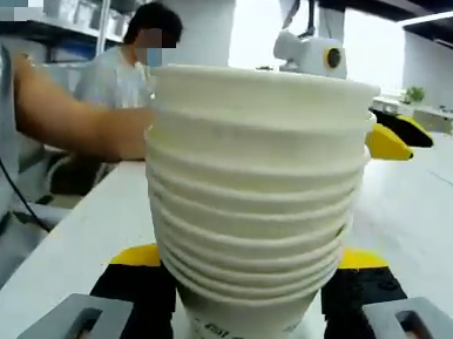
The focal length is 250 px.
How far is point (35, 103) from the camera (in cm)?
32.5
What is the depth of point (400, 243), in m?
0.200
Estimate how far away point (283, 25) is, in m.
1.137
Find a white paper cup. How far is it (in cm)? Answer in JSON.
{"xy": [257, 97], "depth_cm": 5.0}
